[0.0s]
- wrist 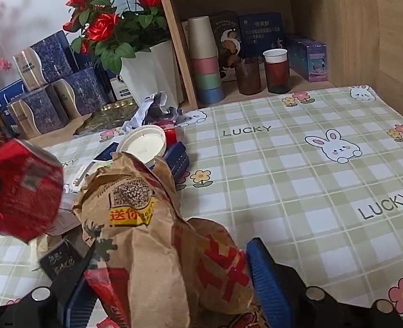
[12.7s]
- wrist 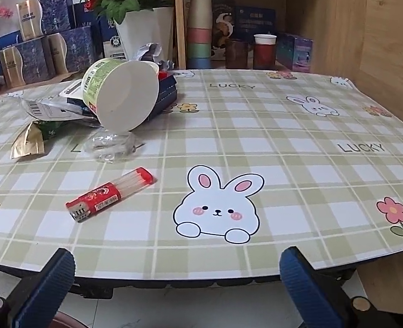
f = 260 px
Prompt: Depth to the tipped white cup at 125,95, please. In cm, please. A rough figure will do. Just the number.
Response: 26

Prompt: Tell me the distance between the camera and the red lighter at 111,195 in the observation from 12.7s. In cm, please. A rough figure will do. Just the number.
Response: 21

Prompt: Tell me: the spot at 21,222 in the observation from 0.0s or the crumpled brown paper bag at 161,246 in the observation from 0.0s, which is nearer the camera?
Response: crumpled brown paper bag at 161,246 in the observation from 0.0s

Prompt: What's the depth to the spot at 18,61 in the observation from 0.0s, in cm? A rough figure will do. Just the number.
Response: 68

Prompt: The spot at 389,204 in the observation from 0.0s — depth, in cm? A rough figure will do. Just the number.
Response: 27

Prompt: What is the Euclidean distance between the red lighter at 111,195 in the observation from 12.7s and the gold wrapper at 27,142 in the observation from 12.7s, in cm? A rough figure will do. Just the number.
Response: 16

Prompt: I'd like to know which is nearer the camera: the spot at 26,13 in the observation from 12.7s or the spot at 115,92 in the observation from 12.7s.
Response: spot at 115,92 in the observation from 12.7s

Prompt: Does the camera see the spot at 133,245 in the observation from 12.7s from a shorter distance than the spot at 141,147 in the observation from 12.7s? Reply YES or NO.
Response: YES

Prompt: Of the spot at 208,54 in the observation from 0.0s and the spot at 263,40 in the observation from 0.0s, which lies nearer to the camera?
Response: spot at 208,54 in the observation from 0.0s

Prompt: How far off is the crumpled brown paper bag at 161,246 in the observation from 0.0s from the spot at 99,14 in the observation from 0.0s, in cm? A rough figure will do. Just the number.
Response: 57

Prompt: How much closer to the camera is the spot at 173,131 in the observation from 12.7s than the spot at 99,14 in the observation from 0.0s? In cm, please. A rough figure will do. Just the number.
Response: 14

